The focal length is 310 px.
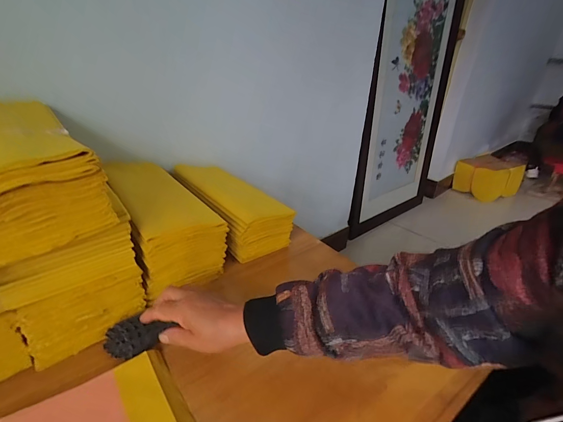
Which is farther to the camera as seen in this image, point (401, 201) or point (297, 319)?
point (401, 201)

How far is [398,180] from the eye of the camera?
1708 millimetres

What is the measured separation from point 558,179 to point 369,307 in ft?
7.922

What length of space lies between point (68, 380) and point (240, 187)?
1.462ft

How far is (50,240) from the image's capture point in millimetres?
350

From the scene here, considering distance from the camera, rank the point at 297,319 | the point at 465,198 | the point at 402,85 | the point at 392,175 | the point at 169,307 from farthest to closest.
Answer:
1. the point at 465,198
2. the point at 392,175
3. the point at 402,85
4. the point at 169,307
5. the point at 297,319

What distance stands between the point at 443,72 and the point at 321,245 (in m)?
1.614

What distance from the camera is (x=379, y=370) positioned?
0.411 metres

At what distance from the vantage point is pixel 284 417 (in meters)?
0.356

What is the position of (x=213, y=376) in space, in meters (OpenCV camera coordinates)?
(-0.087, 0.212, 0.395)

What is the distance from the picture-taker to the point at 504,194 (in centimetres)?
206.4

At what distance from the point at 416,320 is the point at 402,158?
5.008 ft

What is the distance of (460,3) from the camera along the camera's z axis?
1.626 meters

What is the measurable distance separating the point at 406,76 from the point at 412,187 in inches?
25.60

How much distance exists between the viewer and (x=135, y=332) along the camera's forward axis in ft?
1.381

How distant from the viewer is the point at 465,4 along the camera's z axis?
66.54 inches

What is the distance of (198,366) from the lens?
40.6cm

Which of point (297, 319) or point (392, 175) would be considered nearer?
point (297, 319)

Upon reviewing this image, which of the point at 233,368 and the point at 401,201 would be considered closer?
the point at 233,368

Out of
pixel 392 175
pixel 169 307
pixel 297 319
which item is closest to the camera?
pixel 297 319

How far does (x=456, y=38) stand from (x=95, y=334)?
2.087 metres

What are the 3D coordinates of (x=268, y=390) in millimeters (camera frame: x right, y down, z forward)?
(-16, 222, 382)

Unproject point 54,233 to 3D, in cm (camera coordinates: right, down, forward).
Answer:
(-25.7, 2.6, 35.1)
